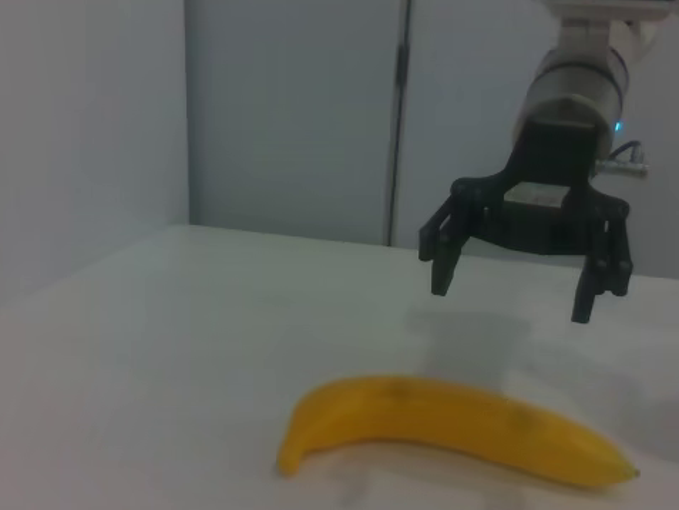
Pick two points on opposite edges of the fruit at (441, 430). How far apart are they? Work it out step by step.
True span ≈ 17.1 cm
Opposite edges: (289, 424), (605, 437)
Apparent span = √((605 − 289)² + (437 − 424)²) = 316 px
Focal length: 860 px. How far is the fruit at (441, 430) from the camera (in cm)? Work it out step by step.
Distance = focal length × true span / apparent span = 860 × 17.1 / 316 = 46.5 cm
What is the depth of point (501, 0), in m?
0.835
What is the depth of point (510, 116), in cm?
85.8
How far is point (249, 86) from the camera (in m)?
0.950
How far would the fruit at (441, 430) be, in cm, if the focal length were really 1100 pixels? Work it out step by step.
Distance = focal length × true span / apparent span = 1100 × 17.1 / 316 = 59.5 cm
